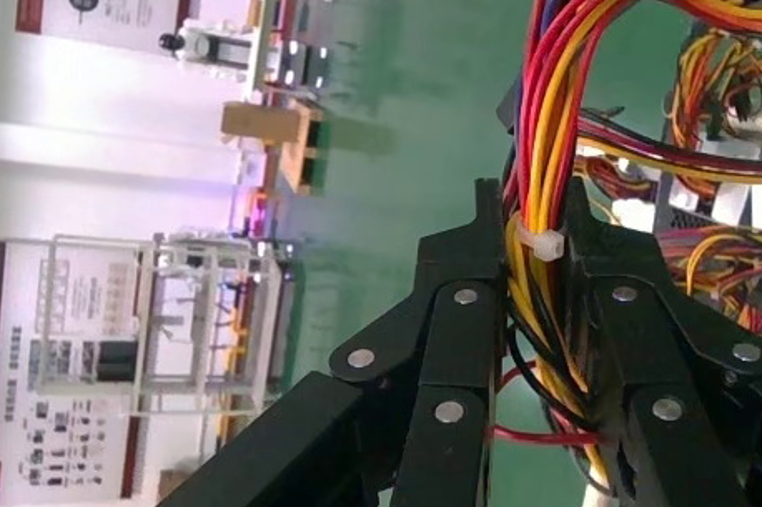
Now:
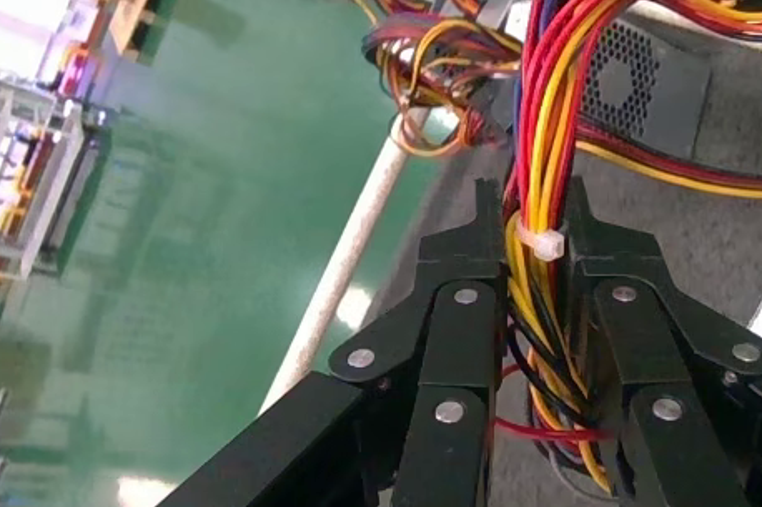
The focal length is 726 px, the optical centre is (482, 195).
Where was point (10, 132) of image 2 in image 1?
[220, 282]
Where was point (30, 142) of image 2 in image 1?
[236, 286]
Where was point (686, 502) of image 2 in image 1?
on the gripper
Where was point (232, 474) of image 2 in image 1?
on the gripper
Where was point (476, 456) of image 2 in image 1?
on the gripper
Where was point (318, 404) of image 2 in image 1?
on the gripper
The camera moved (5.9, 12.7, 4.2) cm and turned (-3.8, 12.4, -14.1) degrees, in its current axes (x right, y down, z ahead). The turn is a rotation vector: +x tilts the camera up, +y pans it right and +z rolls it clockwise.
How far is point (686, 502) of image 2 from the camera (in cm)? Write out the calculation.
Match in image 1: it moves with the camera, so can't triangulate
Depth ≈ 8.2 cm
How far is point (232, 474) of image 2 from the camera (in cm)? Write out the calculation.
Match in image 1: it moves with the camera, so can't triangulate
Depth ≈ 8.8 cm
